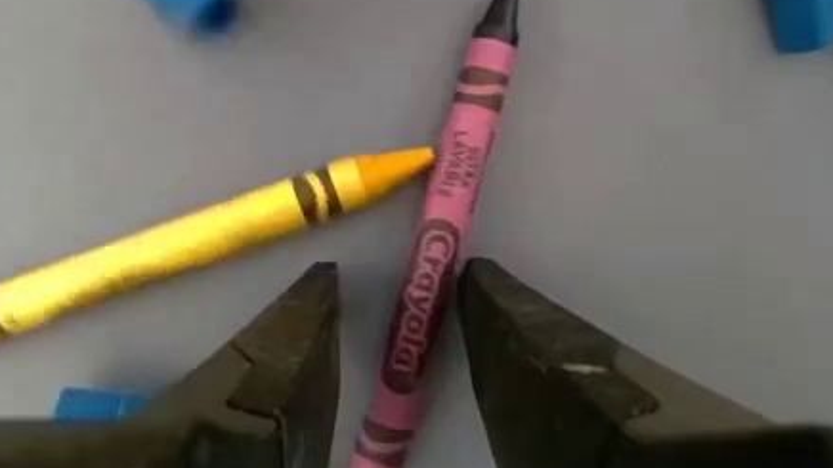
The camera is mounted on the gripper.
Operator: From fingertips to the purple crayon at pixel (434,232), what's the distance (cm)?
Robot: 1.4 centimeters
